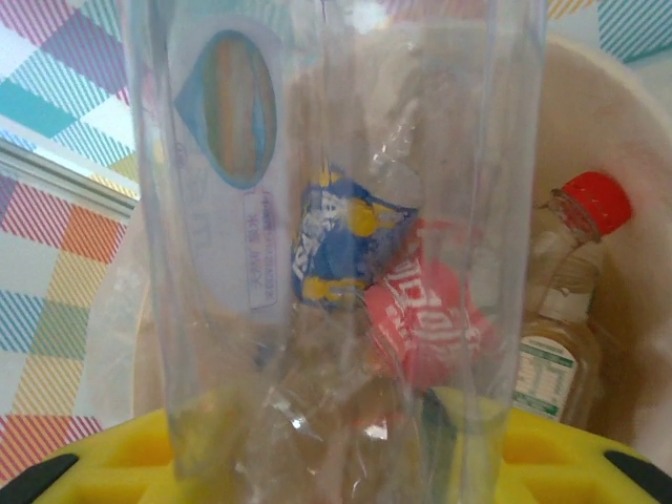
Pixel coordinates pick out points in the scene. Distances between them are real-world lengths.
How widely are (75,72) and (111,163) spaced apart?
7.97 inches

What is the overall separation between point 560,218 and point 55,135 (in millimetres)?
695

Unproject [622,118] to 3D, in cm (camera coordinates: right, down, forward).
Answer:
(9.8, -4.6, 13.7)

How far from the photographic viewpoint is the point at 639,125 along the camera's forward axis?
13.0 centimetres

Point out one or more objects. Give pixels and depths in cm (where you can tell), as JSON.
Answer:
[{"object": "clear bottle", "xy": [336, 179]}, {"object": "red cap", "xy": [600, 203], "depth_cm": 18.1}, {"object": "blue-and-yellow-label bottle", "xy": [338, 239]}, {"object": "red-label bottle", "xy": [425, 320]}, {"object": "bin", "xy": [635, 242], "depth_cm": 18.2}]

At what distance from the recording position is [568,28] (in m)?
0.41

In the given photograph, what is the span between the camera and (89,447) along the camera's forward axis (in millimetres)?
65

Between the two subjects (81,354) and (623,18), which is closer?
(623,18)

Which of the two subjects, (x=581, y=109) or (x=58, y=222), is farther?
(x=58, y=222)

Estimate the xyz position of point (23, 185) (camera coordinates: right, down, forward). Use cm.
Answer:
(-49.9, -11.1, 66.3)

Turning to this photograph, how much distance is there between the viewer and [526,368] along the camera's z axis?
0.717 ft

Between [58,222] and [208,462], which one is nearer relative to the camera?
[208,462]

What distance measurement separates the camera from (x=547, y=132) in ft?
0.62

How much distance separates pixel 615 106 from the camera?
138 mm

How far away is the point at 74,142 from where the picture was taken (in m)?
0.63

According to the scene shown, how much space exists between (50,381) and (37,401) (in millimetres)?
32

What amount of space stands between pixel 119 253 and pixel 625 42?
0.52m

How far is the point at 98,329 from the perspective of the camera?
9.33 inches
